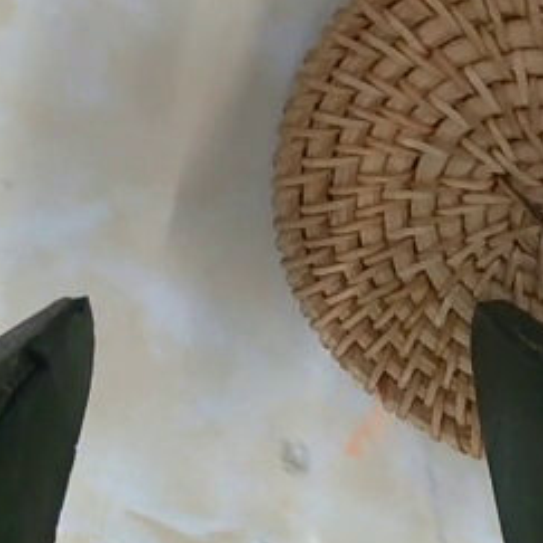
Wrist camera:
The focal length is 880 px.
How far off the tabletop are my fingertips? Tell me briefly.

The fingertips are 0.019 m off the tabletop.

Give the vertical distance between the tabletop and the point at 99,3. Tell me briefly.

The point at 99,3 is 0.000 m above the tabletop.

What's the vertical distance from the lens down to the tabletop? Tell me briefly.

The camera is 0.148 m above the tabletop.

